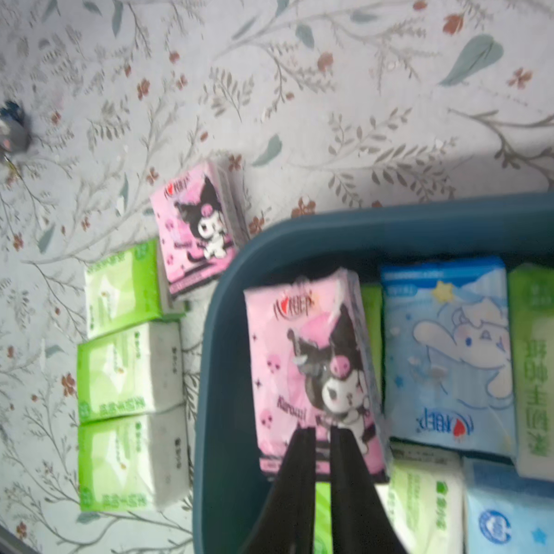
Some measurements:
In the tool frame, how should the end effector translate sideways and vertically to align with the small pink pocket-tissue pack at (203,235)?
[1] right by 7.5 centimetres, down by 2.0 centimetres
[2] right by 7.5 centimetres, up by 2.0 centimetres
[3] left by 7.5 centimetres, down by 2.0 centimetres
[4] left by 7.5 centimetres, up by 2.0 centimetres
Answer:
4
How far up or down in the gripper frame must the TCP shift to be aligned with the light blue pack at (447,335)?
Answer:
Up by 0.8 centimetres
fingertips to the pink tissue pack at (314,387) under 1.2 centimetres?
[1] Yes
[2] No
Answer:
2
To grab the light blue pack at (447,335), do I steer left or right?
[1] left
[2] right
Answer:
2
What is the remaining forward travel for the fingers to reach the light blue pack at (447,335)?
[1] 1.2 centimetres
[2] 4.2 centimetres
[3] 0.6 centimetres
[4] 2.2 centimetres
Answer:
2
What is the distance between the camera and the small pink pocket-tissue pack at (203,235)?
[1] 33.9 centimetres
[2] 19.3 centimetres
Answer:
2
